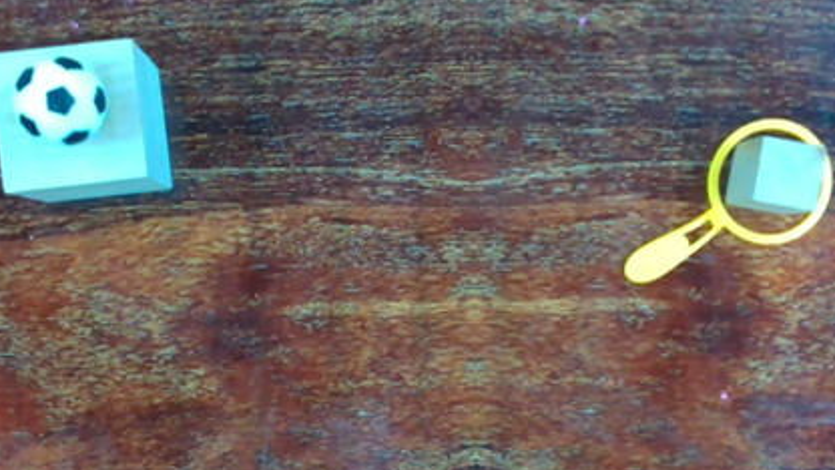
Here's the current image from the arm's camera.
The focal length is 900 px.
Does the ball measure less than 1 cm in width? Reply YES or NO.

NO

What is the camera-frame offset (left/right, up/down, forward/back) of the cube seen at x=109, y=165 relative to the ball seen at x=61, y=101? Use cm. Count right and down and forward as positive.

+1.0, +2.1, +3.3

